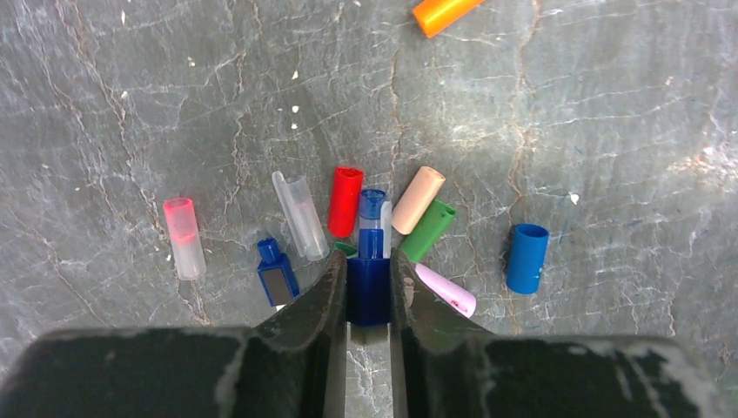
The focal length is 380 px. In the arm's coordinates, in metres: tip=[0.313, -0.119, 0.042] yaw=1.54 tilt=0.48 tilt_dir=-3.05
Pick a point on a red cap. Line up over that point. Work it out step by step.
Red cap: pixel (346, 176)
Spot straight below the gripper: (369, 257)
Offset right in the image ≈ -0.012 m
Offset up in the image ≈ 0.025 m
Image right, in the arm's axes = (cos(yaw), sin(yaw)) = (cos(1.54), sin(1.54)) = (0.031, 1.000)
Image up, in the arm's axes = (-sin(yaw), cos(yaw)) = (-1.000, 0.031)
Move = offset right * image right + offset up * image up = -0.012 * (0.031, 1.000) + 0.025 * (-1.000, 0.031) = (-0.025, -0.011) m
Target = tip + move = (0.313, -0.119) + (-0.025, -0.011) = (0.288, -0.130) m
Length of the move = sqrt((-0.025)^2 + (-0.011)^2) = 0.027 m
Lined up already (within 0.02 m)? 0.027 >= 0.02, so no
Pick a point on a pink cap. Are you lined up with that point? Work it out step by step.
Pink cap: pixel (177, 206)
Spot straight below the gripper: (369, 257)
Offset right in the image ≈ -0.087 m
Offset up in the image ≈ 0.010 m
Image right, in the arm's axes = (cos(yaw), sin(yaw)) = (cos(1.54), sin(1.54)) = (0.031, 1.000)
Image up, in the arm's axes = (-sin(yaw), cos(yaw)) = (-1.000, 0.031)
Move = offset right * image right + offset up * image up = -0.087 * (0.031, 1.000) + 0.010 * (-1.000, 0.031) = (-0.013, -0.087) m
Target = tip + move = (0.313, -0.119) + (-0.013, -0.087) = (0.300, -0.206) m
Length of the move = sqrt((-0.013)^2 + (-0.087)^2) = 0.088 m
Lined up (within 0.02 m)? 0.088 >= 0.02, so no
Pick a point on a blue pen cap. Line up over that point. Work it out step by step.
Blue pen cap: pixel (529, 234)
Spot straight below the gripper: (369, 257)
Offset right in the image ≈ 0.072 m
Offset up in the image ≈ -0.004 m
Image right, in the arm's axes = (cos(yaw), sin(yaw)) = (cos(1.54), sin(1.54)) = (0.031, 1.000)
Image up, in the arm's axes = (-sin(yaw), cos(yaw)) = (-1.000, 0.031)
Move = offset right * image right + offset up * image up = 0.072 * (0.031, 1.000) + (-0.004) * (-1.000, 0.031) = (0.006, 0.072) m
Target = tip + move = (0.313, -0.119) + (0.006, 0.072) = (0.319, -0.047) m
Length of the move = sqrt(0.006^2 + 0.072^2) = 0.072 m
Lined up already (within 0.02 m)? 0.072 >= 0.02, so no
